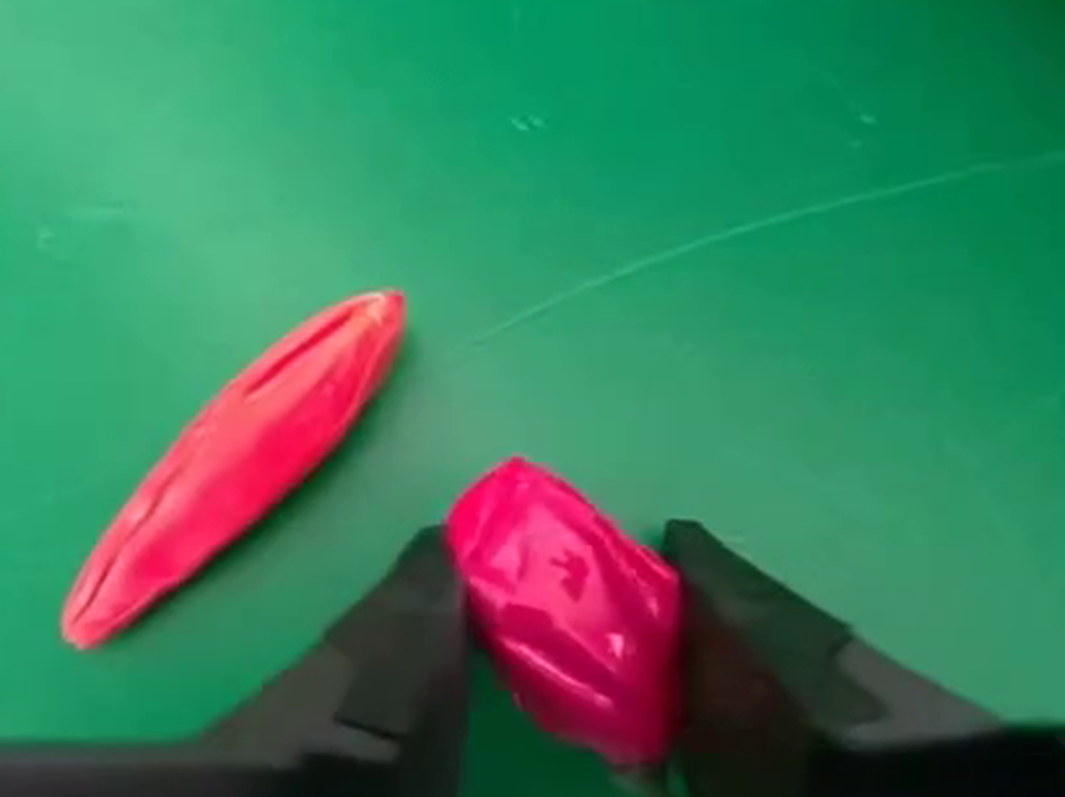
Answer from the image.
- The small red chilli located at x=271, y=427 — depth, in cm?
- Around 11.1 centimeters.
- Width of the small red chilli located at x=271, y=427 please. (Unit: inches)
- Around 0.6 inches.
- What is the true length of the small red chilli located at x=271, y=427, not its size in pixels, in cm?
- Around 6.3 centimeters.
